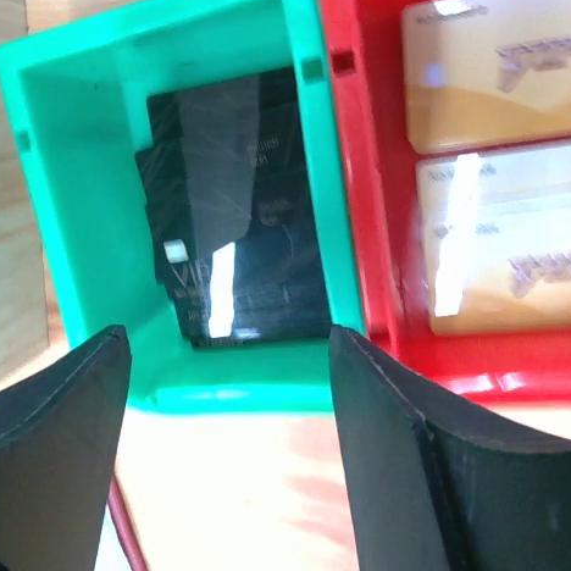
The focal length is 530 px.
- Could you tell me how far to the left or right the green bin at (201, 22) is from the fingers? Tell me briefly.
- 0.3 cm left to line up with the green bin at (201, 22).
